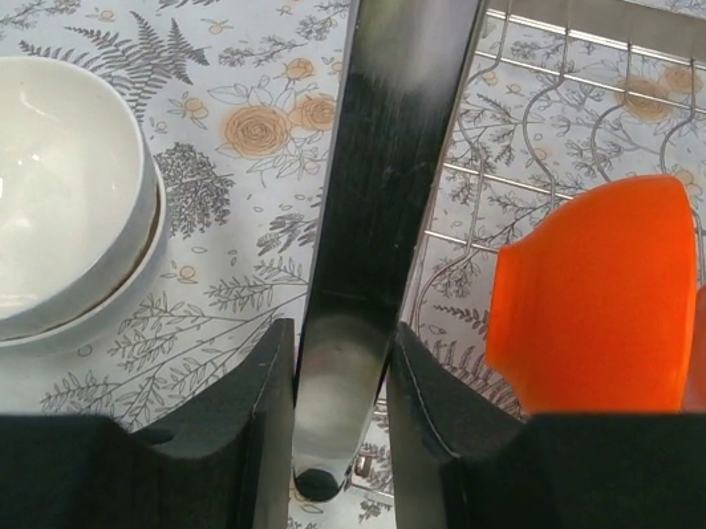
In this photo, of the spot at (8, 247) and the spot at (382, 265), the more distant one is the spot at (8, 247).
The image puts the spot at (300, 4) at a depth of 40 cm.
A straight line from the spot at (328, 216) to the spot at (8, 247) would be 19 cm long.
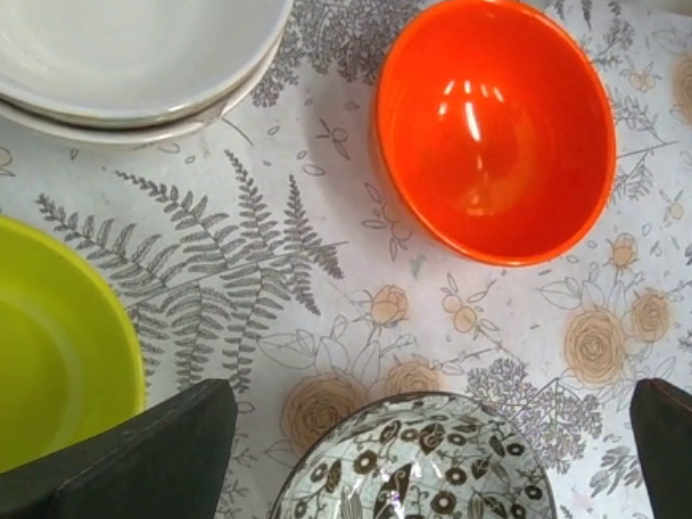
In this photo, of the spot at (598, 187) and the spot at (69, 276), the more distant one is the spot at (598, 187).
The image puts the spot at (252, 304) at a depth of 29 cm.
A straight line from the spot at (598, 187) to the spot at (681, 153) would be 13 cm long.
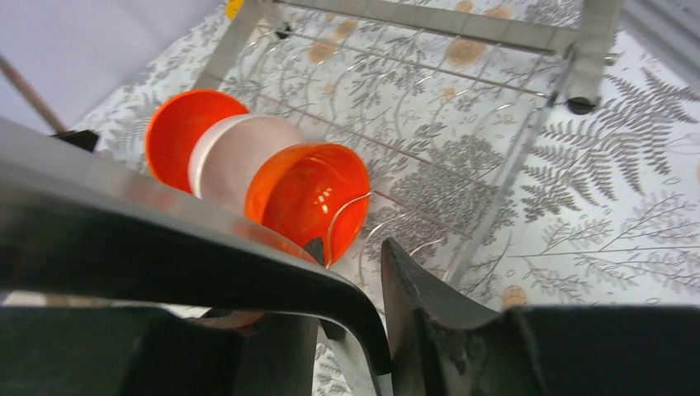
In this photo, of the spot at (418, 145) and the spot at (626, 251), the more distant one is the spot at (418, 145).
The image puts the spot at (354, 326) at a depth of 9 cm.
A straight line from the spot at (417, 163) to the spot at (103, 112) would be 61 cm long.
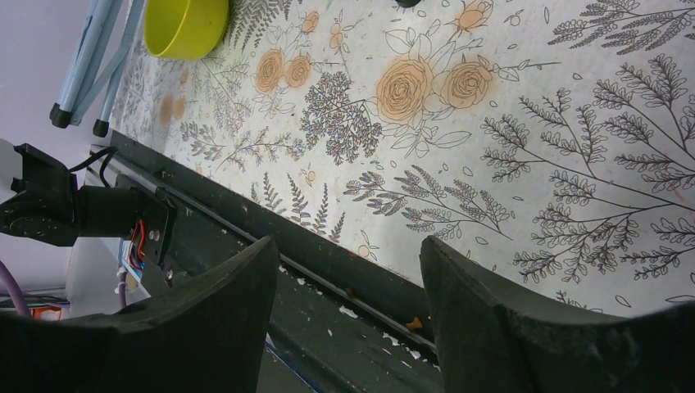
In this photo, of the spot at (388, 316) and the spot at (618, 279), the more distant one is the spot at (388, 316).
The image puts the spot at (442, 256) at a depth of 12 cm.
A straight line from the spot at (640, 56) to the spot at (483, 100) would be 7 cm long.
